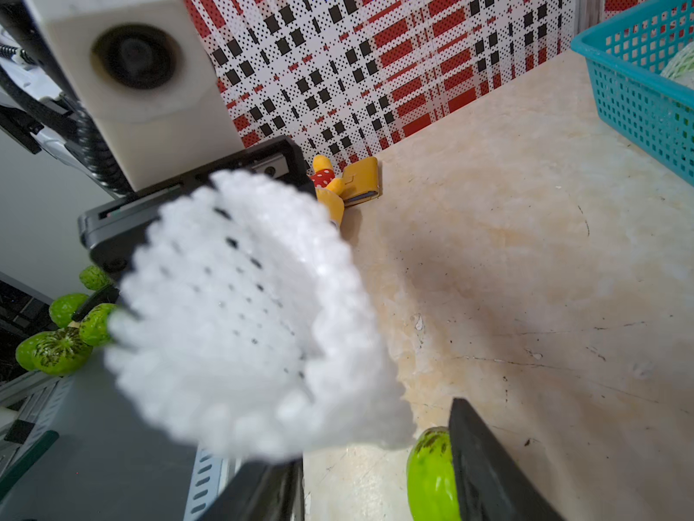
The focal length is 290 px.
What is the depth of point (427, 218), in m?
0.442
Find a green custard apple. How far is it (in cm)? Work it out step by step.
Location: (61, 351)
Endpoints: (47, 336), (75, 370)
Apparent span = √((75 − 47)² + (370 − 336)²) = 44 px
Actual span ≈ 7.7 cm
Depth = focal length × actual span / apparent span = 290 × 7.7 / 44 = 50.8 cm
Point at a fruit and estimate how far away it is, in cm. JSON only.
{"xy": [64, 306], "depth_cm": 64.4}
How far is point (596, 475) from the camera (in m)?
0.205
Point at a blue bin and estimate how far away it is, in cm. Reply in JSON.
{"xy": [654, 114], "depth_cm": 30.9}
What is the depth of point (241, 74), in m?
0.558
